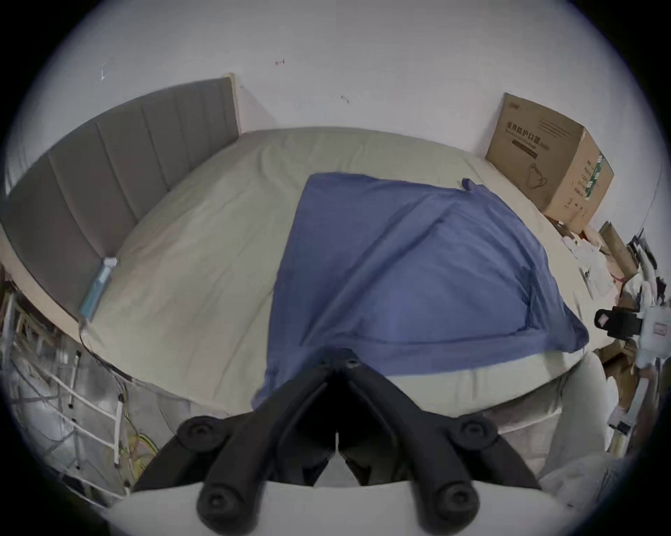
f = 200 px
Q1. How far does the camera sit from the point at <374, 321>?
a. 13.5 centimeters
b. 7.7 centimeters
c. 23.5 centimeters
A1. c

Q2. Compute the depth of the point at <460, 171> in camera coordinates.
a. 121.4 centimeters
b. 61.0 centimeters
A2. b

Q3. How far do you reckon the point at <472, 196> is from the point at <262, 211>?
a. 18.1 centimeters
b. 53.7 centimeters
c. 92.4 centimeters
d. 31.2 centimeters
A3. b

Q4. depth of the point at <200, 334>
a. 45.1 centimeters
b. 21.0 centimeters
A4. b

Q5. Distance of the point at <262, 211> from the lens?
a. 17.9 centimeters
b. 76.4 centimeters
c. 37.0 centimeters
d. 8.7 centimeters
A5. c

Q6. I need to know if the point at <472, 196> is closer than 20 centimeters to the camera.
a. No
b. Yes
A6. a

